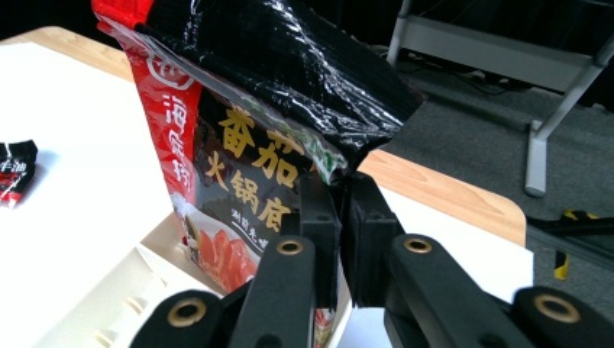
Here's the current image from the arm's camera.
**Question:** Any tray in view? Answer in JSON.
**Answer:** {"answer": true}

